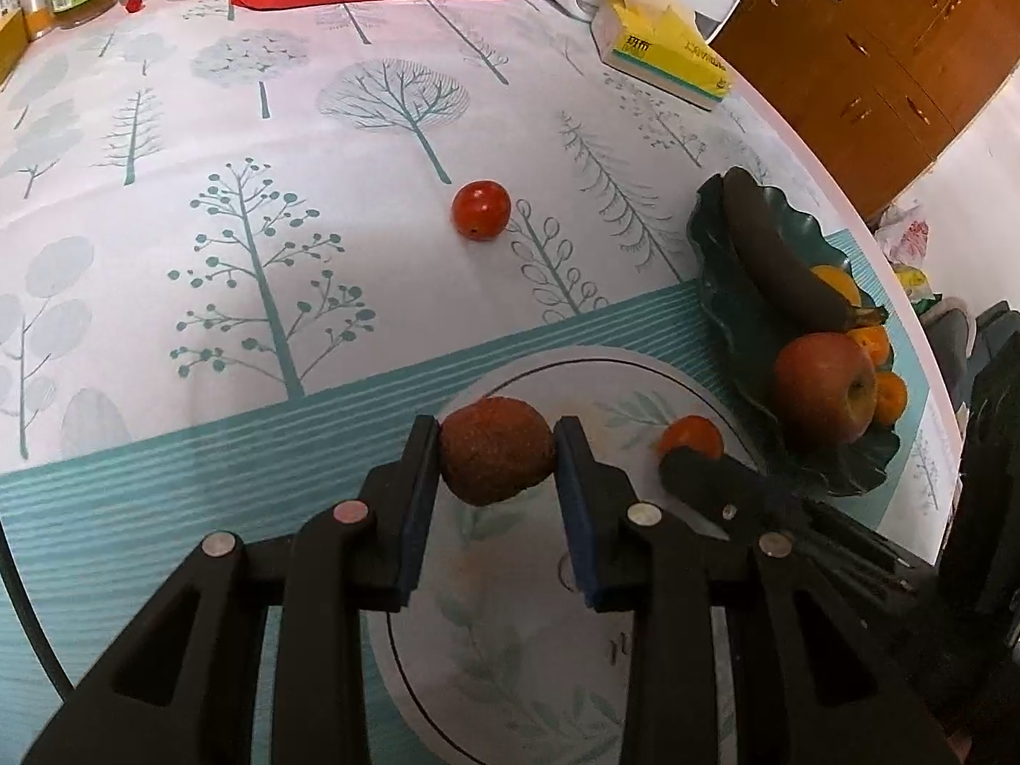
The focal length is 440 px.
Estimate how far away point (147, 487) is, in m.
0.112
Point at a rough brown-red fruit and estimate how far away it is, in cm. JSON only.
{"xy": [498, 449], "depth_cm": 10.4}
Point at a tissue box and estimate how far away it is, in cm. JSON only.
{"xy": [666, 53], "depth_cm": 34.3}
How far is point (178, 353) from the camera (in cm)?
13.8
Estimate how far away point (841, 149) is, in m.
1.255
